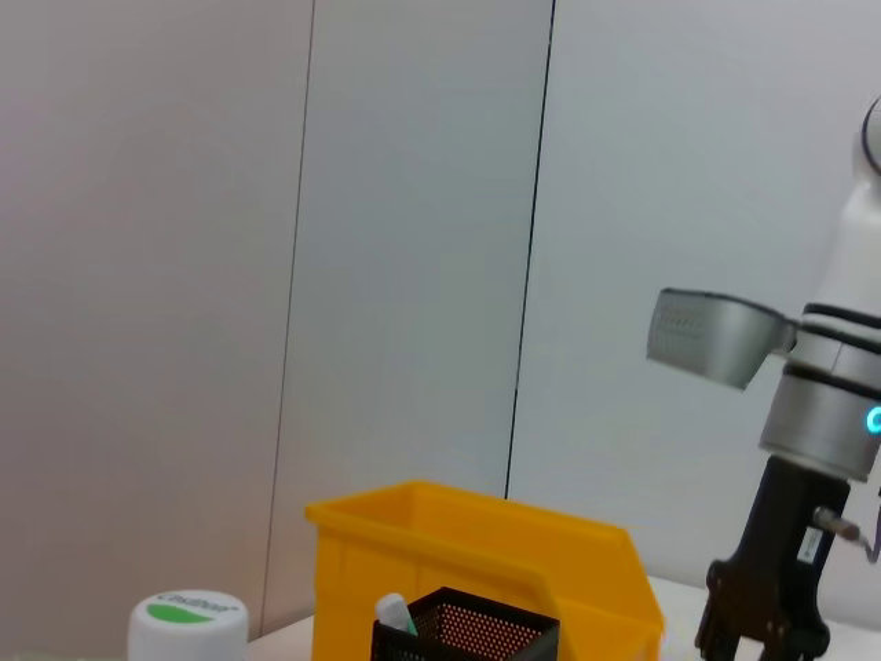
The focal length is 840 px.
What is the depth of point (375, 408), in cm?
75.6
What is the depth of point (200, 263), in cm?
56.9
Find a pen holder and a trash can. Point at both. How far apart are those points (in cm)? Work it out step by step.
Pen holder: at (468, 636), depth ≈ 46.1 cm
Trash can: at (468, 558), depth ≈ 51.0 cm
Gap across the image ≈ 3.0 cm
Depth gap = 51.0 − 46.1 = 4.9 cm
Distance = √(gap across the image² + depth gap²) = √(3.0² + 4.9²) = 5.7 cm
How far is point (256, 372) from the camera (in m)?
0.63
